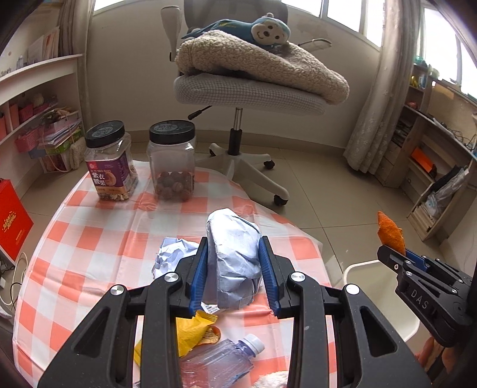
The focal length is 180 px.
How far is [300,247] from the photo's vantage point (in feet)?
1.12

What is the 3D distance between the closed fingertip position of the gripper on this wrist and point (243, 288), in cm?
3.7

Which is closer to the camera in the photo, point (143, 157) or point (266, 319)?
point (266, 319)

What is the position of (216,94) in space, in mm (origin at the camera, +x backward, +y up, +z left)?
(-369, 234, 42)

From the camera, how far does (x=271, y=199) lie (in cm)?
85.4

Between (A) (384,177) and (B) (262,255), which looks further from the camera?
(A) (384,177)

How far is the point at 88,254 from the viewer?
0.26m

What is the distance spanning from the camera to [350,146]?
3.889ft

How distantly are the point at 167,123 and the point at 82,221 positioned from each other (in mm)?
296

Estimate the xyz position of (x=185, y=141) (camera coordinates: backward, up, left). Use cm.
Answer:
(-32.3, 10.4, 9.1)

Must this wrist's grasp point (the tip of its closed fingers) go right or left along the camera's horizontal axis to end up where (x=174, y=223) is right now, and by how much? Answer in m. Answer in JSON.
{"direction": "left", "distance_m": 0.119}

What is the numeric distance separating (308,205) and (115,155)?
0.83 meters

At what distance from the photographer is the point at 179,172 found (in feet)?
1.17

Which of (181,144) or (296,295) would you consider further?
(181,144)

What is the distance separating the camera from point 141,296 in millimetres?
64

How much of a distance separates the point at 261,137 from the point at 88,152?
1151 mm

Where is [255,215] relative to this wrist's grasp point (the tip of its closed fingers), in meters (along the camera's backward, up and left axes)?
(-0.254, -0.003, -0.045)

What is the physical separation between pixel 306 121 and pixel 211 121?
2.271ft

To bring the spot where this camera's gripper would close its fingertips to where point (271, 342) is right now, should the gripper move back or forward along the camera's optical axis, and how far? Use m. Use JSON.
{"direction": "forward", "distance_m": 0.071}

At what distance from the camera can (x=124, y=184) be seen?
13.94 inches

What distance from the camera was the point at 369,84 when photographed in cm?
96.3

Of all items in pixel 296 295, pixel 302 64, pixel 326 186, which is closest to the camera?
pixel 296 295

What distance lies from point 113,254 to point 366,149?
1488 millimetres

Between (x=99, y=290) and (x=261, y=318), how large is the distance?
0.27 meters

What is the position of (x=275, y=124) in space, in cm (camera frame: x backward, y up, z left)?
(-122.0, 51.6, -29.3)

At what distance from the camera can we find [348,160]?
1218 mm

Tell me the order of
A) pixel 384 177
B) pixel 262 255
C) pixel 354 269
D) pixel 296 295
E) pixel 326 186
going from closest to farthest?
pixel 296 295, pixel 262 255, pixel 354 269, pixel 326 186, pixel 384 177
